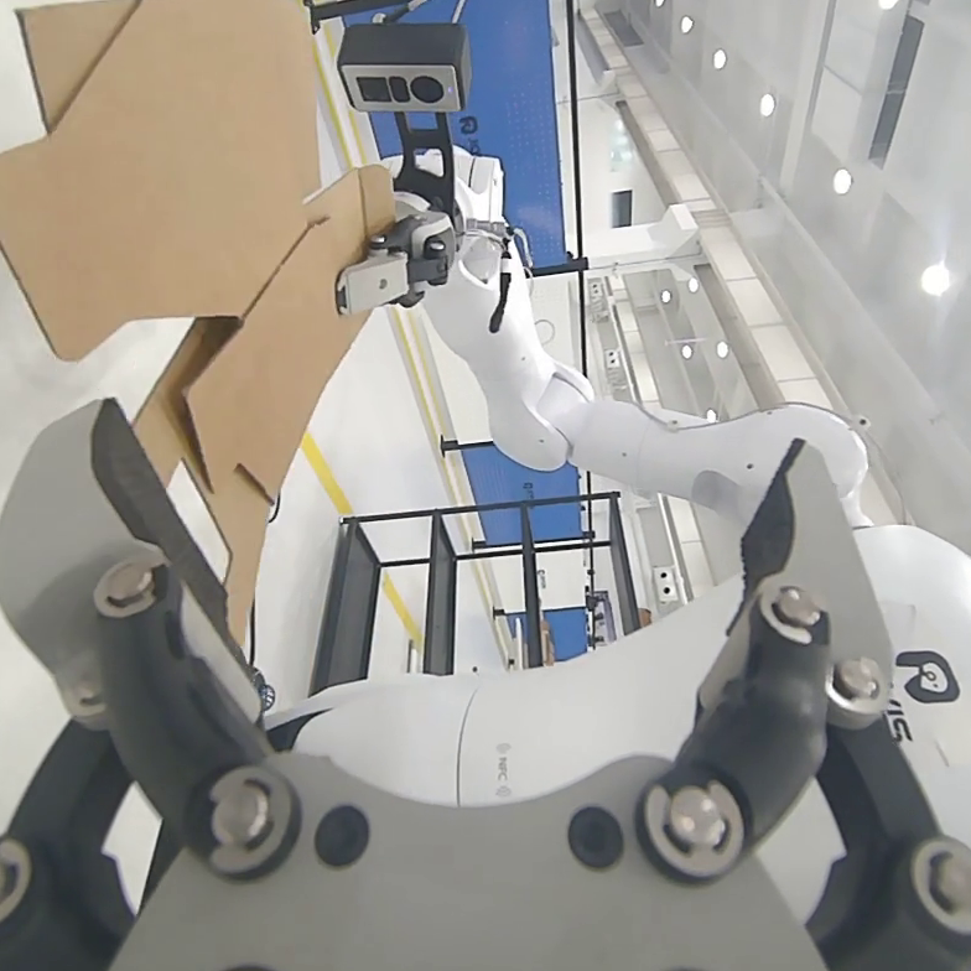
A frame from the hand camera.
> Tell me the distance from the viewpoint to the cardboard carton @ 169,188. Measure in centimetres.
15.0 cm
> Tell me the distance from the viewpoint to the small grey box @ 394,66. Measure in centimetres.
29.8 cm
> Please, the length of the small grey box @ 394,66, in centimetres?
6.8 cm
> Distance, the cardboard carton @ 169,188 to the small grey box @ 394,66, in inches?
7.6 in
